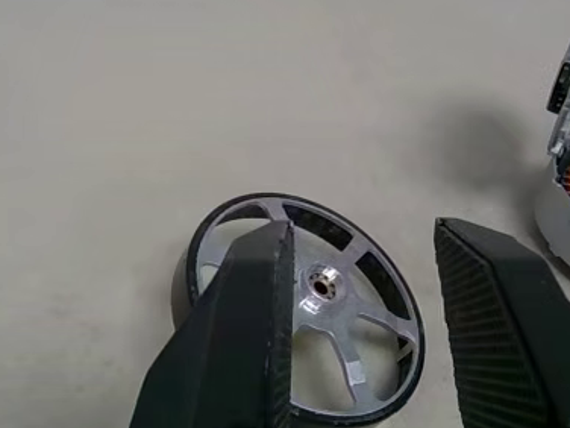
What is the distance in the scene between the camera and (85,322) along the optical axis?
192 millimetres

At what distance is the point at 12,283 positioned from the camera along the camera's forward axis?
0.199 m

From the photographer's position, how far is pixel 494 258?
0.080 meters

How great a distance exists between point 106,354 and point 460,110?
22.5 centimetres

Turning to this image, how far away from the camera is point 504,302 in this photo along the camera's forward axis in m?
0.072

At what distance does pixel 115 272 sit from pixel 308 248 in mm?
67

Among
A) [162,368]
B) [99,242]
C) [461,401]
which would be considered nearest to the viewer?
[162,368]

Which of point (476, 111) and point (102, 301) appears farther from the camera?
point (476, 111)

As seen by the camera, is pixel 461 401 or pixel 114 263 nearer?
pixel 461 401

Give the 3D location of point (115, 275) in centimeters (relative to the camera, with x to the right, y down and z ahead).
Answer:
(-5.7, 2.1, 20.7)

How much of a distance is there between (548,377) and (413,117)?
0.845 ft

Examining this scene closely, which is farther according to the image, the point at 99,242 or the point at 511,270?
the point at 99,242

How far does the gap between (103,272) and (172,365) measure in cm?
14.8

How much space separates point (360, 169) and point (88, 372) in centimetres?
14.6

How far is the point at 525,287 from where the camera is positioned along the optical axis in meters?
0.074

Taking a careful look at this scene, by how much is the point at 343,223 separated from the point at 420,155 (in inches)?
3.45

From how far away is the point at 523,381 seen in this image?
2.60 inches

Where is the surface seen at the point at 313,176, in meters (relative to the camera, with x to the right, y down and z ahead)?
(0.012, -0.016, 0.263)

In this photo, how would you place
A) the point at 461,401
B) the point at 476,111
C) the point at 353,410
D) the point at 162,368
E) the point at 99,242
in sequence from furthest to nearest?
the point at 476,111 > the point at 99,242 > the point at 353,410 > the point at 461,401 > the point at 162,368

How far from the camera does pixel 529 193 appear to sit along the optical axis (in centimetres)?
27.9

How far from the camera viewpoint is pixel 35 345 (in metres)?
0.184

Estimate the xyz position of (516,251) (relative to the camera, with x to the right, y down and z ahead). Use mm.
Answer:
(32, 5, 83)

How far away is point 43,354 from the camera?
0.182 m
